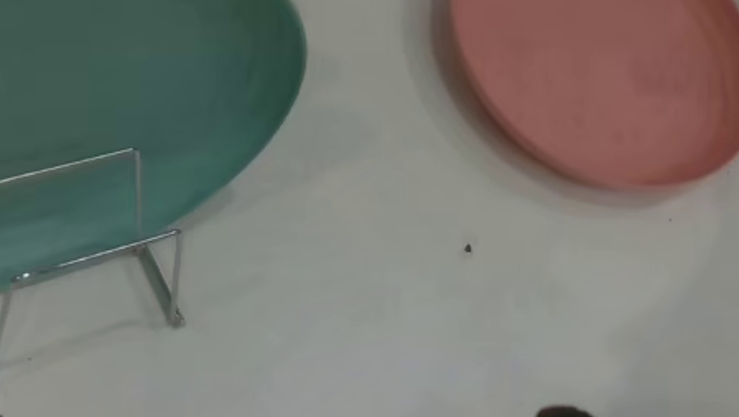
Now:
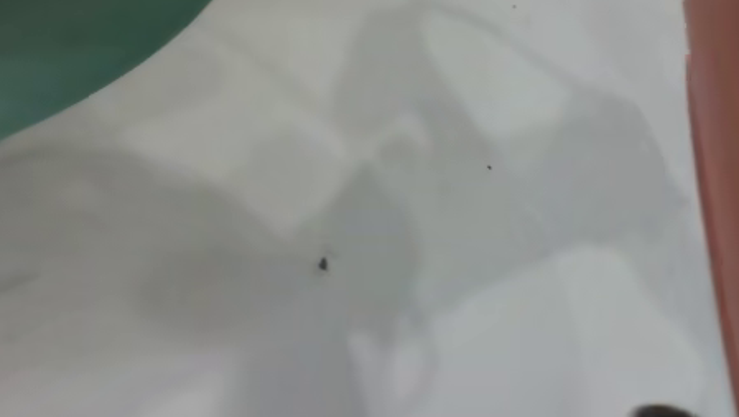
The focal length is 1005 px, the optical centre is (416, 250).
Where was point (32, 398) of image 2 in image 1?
[271, 360]
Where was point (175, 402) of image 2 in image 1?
[367, 359]
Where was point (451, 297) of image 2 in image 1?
[580, 269]
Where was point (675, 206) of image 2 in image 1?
out of view
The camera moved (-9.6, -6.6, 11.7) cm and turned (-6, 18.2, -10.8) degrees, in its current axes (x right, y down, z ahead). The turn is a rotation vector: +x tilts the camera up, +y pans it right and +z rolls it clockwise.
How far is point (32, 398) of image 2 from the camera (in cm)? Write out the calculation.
Match in image 1: (271, 360)
Lens distortion: small
Without the rotation = (271, 360) rotated by (6, -18.2, 10.8) degrees = (-90, 196)
Disparity in y = 196 - 398 = -202 px
Pixels from centre = 196 - 250 = -54 px
Depth = (focal length × move down - pixels from centre × move ahead) / disparity = (1005 × (-6.6) - (-54) × 11.7) / (-202) = (-6633 - (-631.8)) / (-202) = -6001.2 / (-202) = 29.7 cm
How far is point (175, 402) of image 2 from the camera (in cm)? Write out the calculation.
Match in image 1: (367, 359)
Lens distortion: small
Without the rotation = (367, 359) rotated by (6, -18.2, 10.8) degrees = (22, 214)
Disparity in y = 214 - 402 = -188 px
Pixels from centre = 214 - 250 = -36 px
Depth = (focal length × move down - pixels from centre × move ahead) / disparity = (1005 × (-6.6) - (-36) × 11.7) / (-188) = (-6633 - (-421.2)) / (-188) = -6211.8 / (-188) = 33.0 cm
